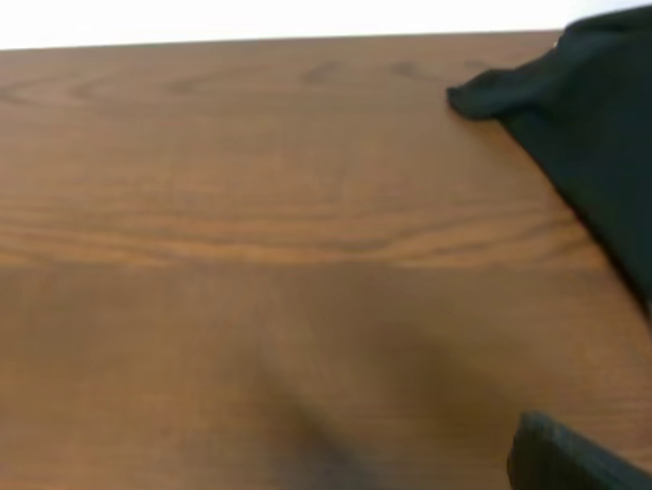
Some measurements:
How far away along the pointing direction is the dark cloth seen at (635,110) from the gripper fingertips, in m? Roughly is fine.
Roughly 0.30 m.
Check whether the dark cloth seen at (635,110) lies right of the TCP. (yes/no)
Yes.
